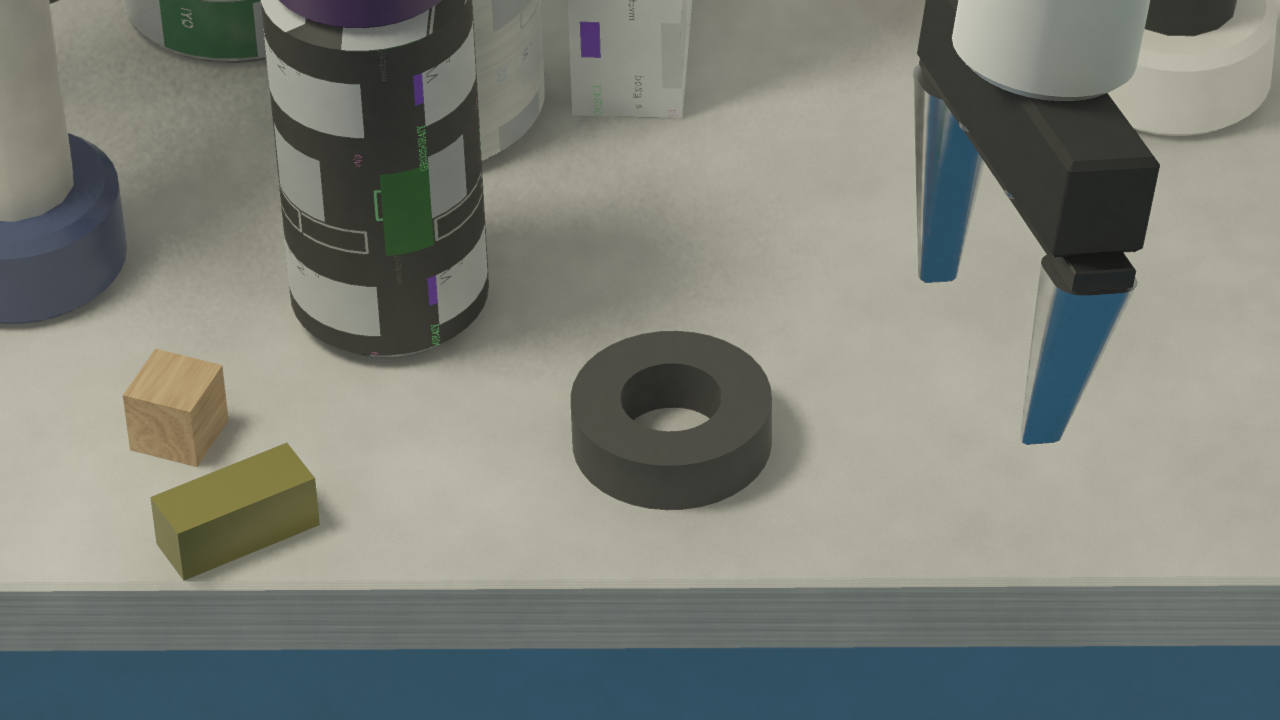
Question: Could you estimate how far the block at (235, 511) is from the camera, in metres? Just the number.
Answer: 1.32

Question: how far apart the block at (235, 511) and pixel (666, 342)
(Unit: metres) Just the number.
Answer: 0.15

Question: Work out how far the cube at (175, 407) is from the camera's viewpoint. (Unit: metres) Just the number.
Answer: 1.35

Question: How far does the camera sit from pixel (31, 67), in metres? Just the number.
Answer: 1.37

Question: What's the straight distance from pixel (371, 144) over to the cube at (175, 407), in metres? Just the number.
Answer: 0.10

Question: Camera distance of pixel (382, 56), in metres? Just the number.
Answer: 1.32

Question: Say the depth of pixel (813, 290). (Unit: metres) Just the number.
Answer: 1.42

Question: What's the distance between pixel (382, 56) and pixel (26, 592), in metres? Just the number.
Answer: 0.20

